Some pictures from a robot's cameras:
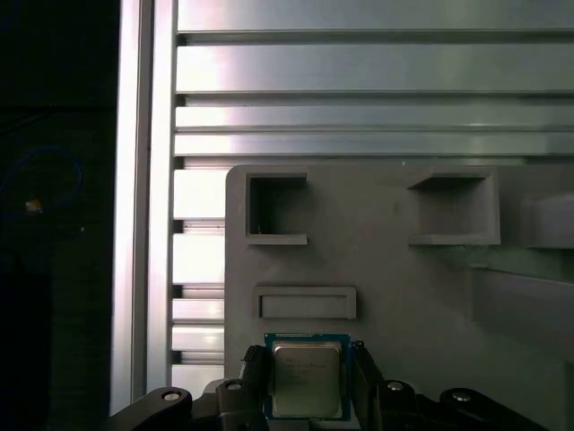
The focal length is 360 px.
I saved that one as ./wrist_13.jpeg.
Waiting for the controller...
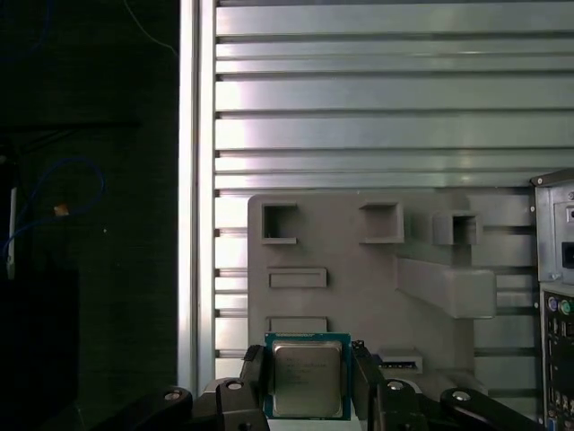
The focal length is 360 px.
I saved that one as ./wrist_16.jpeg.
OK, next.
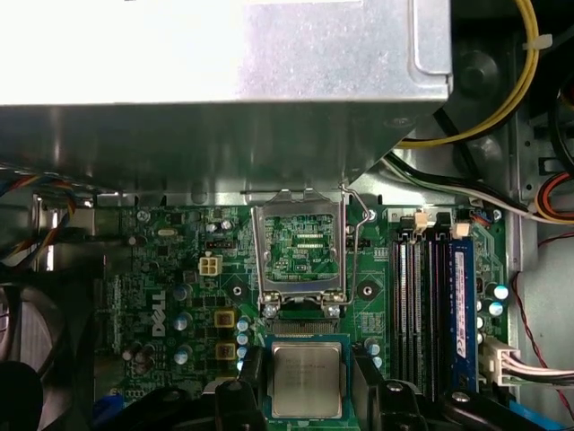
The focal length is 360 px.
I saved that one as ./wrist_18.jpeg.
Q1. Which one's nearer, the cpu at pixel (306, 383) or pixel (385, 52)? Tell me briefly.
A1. Should be pixel (385, 52).

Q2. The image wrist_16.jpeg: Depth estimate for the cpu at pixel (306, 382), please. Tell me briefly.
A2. Somewhere near 5.8 in.

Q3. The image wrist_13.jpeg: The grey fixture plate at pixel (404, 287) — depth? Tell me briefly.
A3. 8.2 in from the camera.

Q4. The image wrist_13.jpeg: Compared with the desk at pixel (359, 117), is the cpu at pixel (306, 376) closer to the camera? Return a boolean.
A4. True

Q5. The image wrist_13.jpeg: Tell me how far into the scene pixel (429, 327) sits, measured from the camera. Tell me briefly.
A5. Roughly 8.1 in from the viewpoint.

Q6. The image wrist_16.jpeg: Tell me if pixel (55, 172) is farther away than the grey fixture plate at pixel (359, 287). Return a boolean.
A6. True

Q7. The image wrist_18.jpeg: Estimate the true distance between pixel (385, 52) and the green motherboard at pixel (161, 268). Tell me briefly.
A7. Straight line: 7.1 in.

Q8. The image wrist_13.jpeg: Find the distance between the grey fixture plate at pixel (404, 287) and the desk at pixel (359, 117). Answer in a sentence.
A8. It's about 4.2 in.

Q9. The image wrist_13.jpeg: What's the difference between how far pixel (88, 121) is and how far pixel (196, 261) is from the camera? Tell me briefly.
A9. Estimated 34.7 in.

